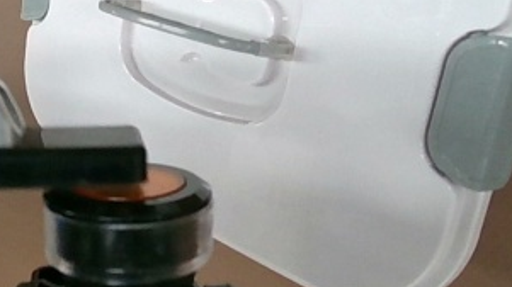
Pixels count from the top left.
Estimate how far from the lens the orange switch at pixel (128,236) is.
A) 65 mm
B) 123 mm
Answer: B
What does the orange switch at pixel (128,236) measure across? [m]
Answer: 0.020 m
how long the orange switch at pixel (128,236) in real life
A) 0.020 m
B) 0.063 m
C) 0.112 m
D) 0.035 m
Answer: D
